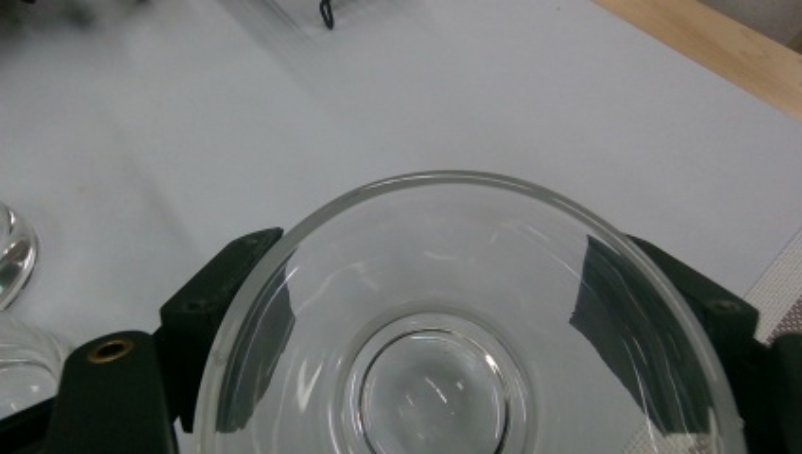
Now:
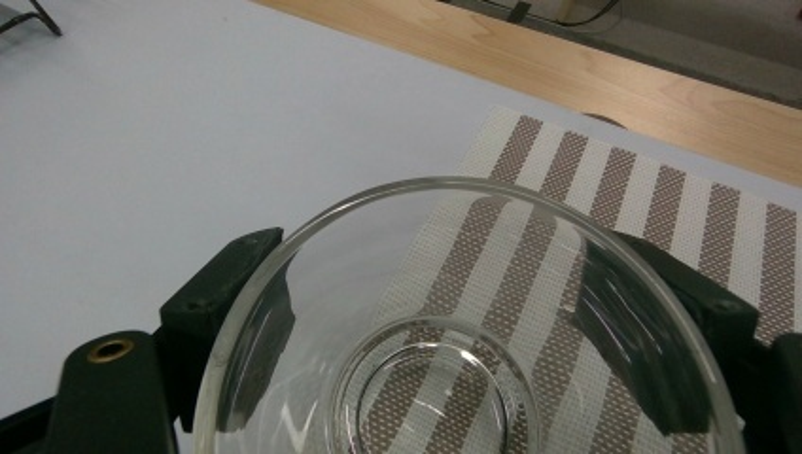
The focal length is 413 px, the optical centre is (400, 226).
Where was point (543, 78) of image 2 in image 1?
out of view
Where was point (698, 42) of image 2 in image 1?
out of view
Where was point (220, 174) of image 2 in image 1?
[555, 162]
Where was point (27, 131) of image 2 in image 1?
[386, 72]
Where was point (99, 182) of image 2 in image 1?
[448, 136]
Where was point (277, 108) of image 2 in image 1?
[608, 112]
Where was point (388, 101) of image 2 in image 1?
[722, 136]
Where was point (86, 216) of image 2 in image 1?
[438, 164]
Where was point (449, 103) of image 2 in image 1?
[791, 155]
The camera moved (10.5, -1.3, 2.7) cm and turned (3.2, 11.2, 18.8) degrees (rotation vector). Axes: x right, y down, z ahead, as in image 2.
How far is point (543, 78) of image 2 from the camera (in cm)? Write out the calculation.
Match in image 1: out of view, so can't triangulate
Estimated depth ~ 24.9 cm
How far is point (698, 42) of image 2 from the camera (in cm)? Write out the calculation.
Match in image 1: out of view, so can't triangulate
Estimated depth ~ 123.6 cm
